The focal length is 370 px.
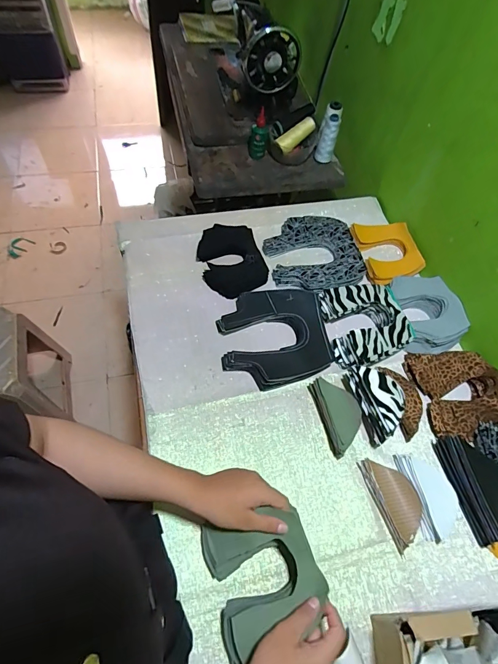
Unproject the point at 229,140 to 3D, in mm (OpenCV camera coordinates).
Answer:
(-50, -491, 933)

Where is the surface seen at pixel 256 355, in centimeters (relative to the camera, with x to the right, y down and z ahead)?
(1.3, 4.0, 64.2)

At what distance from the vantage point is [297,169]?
95.5 cm

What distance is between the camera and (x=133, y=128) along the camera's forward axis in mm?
2150

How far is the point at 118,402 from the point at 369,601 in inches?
42.46

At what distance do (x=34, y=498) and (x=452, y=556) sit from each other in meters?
0.561

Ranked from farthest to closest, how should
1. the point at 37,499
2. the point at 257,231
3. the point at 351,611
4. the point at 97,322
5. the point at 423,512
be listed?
the point at 97,322 > the point at 257,231 > the point at 423,512 > the point at 351,611 > the point at 37,499

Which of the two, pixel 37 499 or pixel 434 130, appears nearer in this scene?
pixel 37 499

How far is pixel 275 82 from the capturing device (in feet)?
2.921

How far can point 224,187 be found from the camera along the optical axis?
2.896 ft

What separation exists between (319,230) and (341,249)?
0.065m

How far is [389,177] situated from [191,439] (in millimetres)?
737

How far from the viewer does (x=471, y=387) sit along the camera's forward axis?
0.661 m

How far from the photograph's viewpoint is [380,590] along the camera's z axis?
50.6cm

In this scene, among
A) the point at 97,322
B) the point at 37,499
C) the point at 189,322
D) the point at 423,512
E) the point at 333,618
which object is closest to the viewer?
the point at 37,499

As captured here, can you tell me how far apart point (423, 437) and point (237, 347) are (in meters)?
0.342

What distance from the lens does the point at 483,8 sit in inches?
21.52

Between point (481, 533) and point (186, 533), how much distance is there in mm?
420

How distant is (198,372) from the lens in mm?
632

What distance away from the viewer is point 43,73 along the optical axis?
200.8 centimetres

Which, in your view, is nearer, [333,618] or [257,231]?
[333,618]

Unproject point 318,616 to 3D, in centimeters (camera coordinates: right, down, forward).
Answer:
(7.7, 31.7, 41.5)

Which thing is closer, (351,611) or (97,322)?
(351,611)
